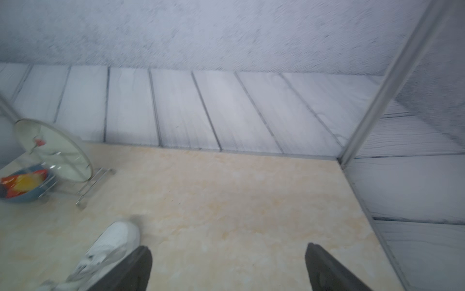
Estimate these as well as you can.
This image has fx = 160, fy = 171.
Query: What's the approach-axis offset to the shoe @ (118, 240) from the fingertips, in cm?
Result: about 14.7 cm
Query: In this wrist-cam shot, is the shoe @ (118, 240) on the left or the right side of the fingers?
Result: left
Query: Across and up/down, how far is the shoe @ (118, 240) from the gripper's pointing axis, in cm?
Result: left: 21.5 cm / down: 18.9 cm
